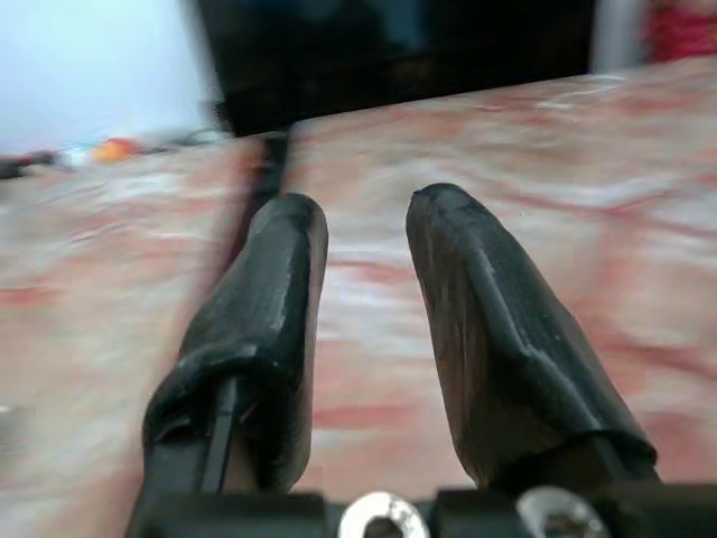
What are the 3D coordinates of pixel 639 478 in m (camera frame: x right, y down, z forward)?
(0.038, 0.029, 0.060)

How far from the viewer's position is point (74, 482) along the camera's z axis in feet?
0.768

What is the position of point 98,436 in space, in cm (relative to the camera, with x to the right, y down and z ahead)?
(-15.0, 10.1, 26.2)

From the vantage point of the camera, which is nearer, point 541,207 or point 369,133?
point 541,207

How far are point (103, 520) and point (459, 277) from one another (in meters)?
0.228

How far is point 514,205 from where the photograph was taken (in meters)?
0.443

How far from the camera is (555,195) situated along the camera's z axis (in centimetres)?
44.9

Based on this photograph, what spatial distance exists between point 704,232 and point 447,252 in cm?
38.1

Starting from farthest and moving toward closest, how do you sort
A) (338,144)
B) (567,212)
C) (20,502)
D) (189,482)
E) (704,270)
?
(338,144), (567,212), (704,270), (20,502), (189,482)

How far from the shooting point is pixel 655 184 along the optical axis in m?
0.431

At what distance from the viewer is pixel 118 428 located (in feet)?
0.869

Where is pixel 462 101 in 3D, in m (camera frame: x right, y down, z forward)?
(0.205, -0.315, 0.884)

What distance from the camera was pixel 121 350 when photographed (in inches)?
13.31

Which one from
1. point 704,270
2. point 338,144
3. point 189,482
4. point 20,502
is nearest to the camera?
point 189,482

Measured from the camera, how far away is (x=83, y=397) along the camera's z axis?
0.296 m

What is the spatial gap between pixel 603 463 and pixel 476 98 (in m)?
0.917

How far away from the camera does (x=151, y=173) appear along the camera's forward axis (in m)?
0.836

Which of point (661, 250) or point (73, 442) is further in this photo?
point (661, 250)

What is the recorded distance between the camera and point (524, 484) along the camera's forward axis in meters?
0.073

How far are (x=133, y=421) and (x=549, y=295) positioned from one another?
27.3 cm

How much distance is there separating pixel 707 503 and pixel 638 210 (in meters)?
0.408

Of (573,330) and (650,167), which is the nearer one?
(573,330)

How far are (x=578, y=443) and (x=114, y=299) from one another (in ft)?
1.400
